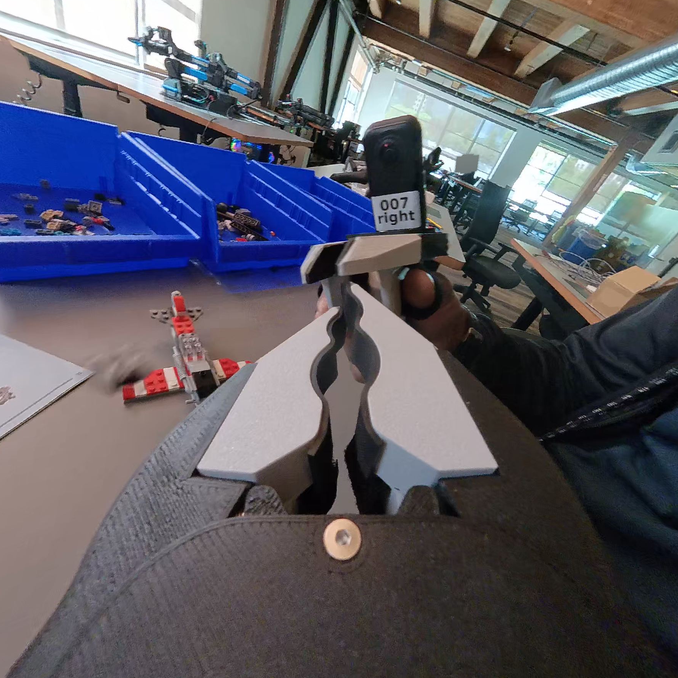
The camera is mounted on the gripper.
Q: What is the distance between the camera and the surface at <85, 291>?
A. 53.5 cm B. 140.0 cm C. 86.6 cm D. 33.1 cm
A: D.
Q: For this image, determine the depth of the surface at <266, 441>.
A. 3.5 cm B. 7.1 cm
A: B.
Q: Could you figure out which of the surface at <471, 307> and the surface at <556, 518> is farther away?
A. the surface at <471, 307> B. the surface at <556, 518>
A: A.
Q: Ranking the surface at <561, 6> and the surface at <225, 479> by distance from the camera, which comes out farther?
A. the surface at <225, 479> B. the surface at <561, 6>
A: B.
